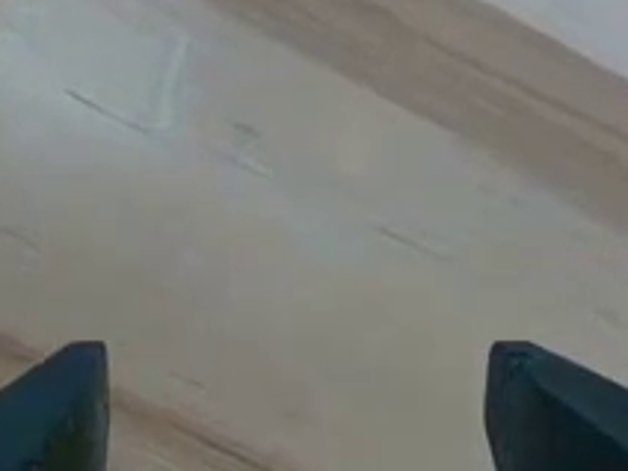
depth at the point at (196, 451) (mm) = 145
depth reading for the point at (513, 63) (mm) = 144
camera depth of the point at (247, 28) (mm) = 140
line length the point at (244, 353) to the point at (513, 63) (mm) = 58
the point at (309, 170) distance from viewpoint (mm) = 142
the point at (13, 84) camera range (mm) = 137
